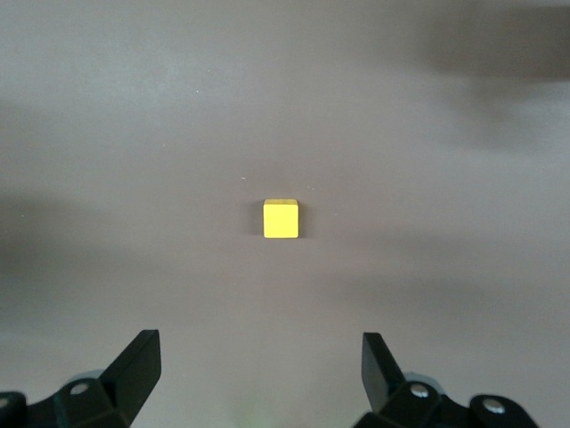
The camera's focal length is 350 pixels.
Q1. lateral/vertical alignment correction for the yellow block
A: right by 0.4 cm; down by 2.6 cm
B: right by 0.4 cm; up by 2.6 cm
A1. B

